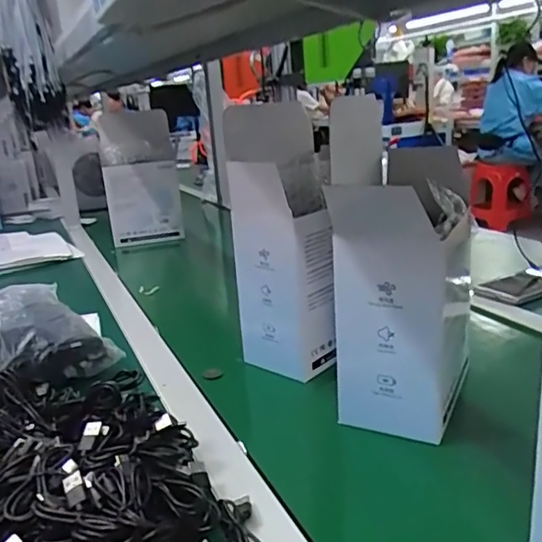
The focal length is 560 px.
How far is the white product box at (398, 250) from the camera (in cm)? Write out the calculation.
Endpoints: (378, 101), (378, 433)
True size ~ 30.5 cm
Size in the image = 433 - 101 = 332 px
Distance from the camera = focal length * true size / size in the image = 560 * 30.5 / 332 = 51.4 cm
